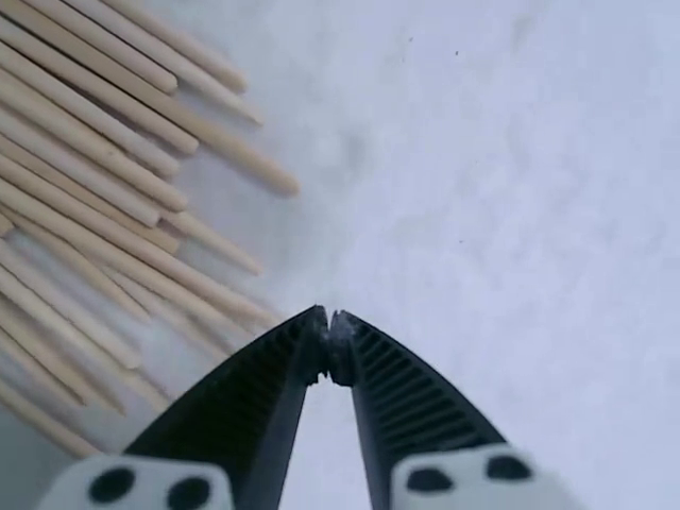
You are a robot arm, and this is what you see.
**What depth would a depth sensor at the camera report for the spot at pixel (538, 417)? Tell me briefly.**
The depth at the spot at pixel (538, 417) is 15.8cm.

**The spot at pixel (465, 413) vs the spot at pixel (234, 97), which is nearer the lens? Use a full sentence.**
When the spot at pixel (465, 413) and the spot at pixel (234, 97) are compared by distance to the camera, the closer is the spot at pixel (465, 413).

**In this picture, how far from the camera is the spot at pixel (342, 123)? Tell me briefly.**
The spot at pixel (342, 123) is at a depth of 13.8cm.

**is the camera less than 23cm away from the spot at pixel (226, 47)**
yes

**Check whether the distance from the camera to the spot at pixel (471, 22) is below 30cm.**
yes

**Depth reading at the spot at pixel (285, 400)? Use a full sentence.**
By my estimate, the spot at pixel (285, 400) is 10.0cm from the camera.

